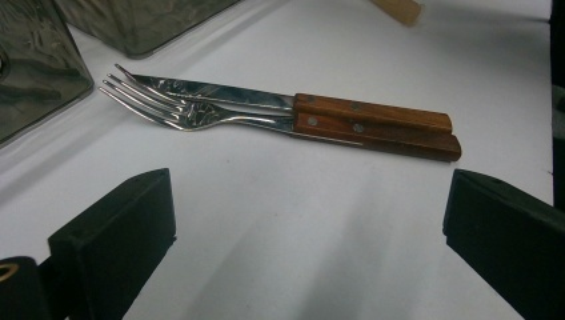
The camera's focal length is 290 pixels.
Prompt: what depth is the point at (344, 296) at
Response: Looking through the camera, the point at (344, 296) is about 12.1 cm away.

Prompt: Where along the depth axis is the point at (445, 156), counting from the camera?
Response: The image puts the point at (445, 156) at a depth of 16.6 cm.

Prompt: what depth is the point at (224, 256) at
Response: The point at (224, 256) lies at roughly 12.5 cm from the camera.

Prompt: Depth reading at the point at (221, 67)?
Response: Measured from the camera, the point at (221, 67) is 20.2 cm away.

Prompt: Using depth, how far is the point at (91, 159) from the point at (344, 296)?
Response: The direct distance between the point at (91, 159) and the point at (344, 296) works out to 13.9 cm.

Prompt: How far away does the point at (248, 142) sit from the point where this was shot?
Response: The distance from the camera to the point at (248, 142) is 16.5 cm.

